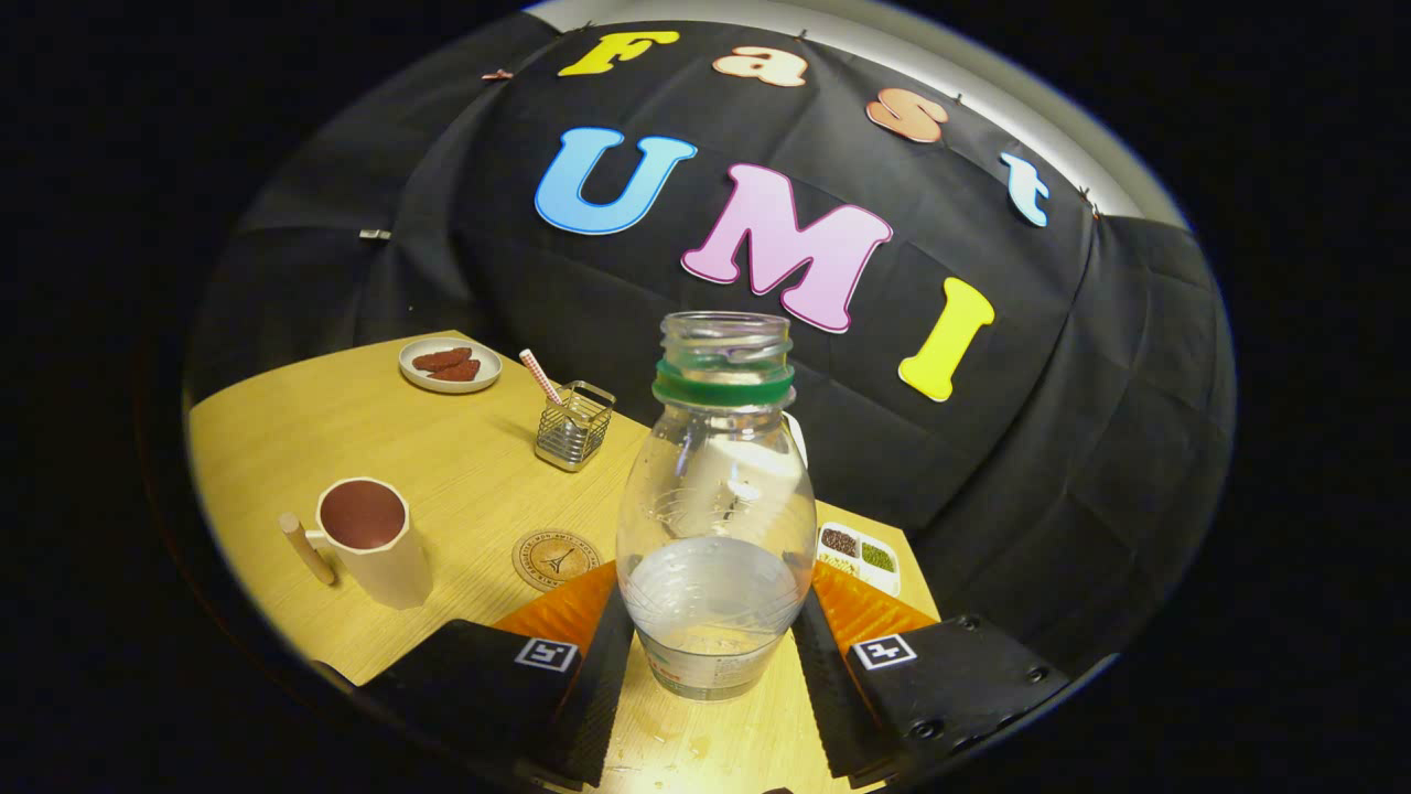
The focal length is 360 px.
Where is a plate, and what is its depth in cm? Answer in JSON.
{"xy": [443, 343], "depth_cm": 60.4}
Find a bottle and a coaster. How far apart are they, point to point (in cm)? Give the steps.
Bottle: pixel (718, 519), depth ≈ 8.2 cm
Coaster: pixel (551, 555), depth ≈ 30.7 cm
Offset in the image plane ≈ 21.1 cm
Depth offset = 30.7 − 8.2 = 22.5 cm
Straight-line distance = √(offset in the image plane² + depth offset²) = √(21.1² + 22.5²) = 30.8 cm
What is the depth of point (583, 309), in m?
0.706
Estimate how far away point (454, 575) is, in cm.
23.1
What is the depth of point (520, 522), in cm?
33.7
